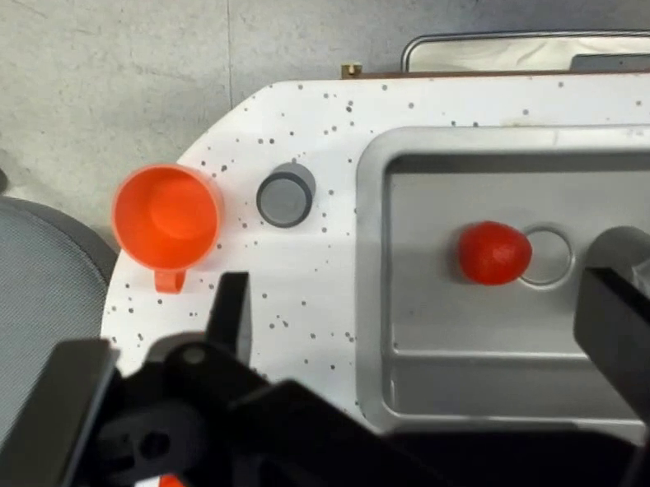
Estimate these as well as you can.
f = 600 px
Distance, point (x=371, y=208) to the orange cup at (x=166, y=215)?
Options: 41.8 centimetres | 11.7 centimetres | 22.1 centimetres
11.7 centimetres
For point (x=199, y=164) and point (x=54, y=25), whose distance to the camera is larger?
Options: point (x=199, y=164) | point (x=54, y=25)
point (x=54, y=25)
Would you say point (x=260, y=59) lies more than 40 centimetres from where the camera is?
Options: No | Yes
Yes
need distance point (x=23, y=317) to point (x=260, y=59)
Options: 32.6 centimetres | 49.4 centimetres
49.4 centimetres
